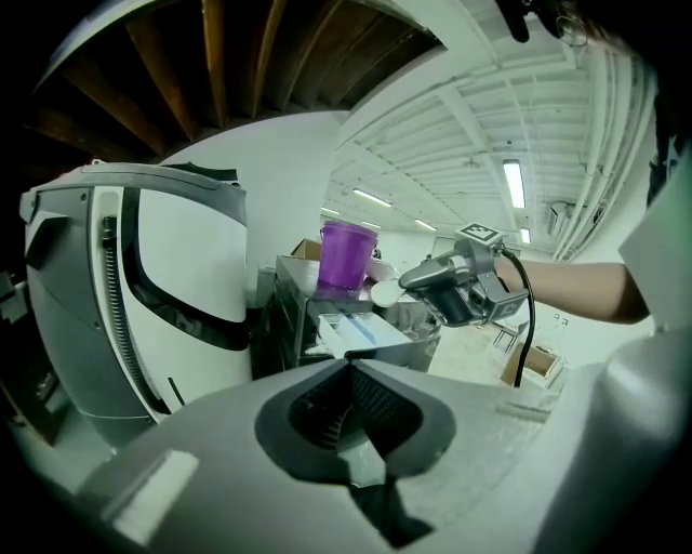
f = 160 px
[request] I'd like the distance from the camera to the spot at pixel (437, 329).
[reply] 22.9 in
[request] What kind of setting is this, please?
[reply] An indoor workshop-like space
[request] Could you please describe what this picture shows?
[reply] A wide-angle view past a gripper's dark jaws shows a cluttered room with a purple bucket, a large grey and white machine, and a person's arm beside another handheld device.
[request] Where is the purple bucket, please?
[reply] It is on top of a dark cabinet-like unit, next to a cardboard box.
